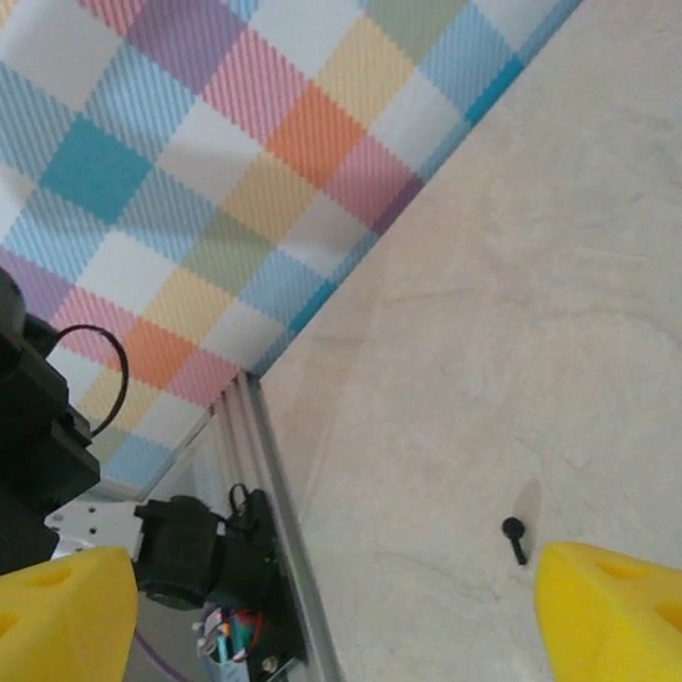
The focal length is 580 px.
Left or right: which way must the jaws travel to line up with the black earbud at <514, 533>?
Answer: right
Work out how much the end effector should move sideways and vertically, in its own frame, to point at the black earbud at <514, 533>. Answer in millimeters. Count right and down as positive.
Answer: (127, 208)
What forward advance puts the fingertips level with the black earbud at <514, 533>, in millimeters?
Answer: 231
